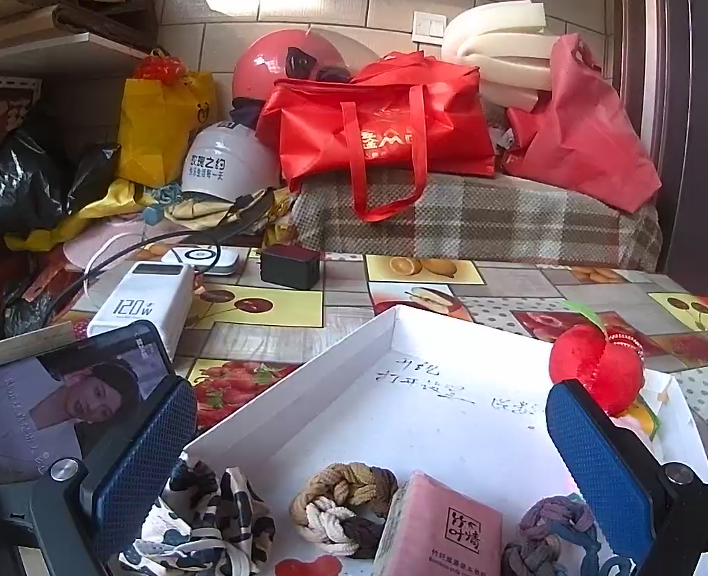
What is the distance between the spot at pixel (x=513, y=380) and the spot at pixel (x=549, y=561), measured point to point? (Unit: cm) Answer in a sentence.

The spot at pixel (x=513, y=380) and the spot at pixel (x=549, y=561) are 19 centimeters apart.

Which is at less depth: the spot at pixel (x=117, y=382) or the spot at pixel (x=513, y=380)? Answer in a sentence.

From the camera's viewpoint, the closer of the spot at pixel (x=117, y=382) and the spot at pixel (x=513, y=380) is the spot at pixel (x=117, y=382).

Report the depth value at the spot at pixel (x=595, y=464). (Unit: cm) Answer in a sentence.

The distance from the camera to the spot at pixel (x=595, y=464) comes out to 8 centimeters.

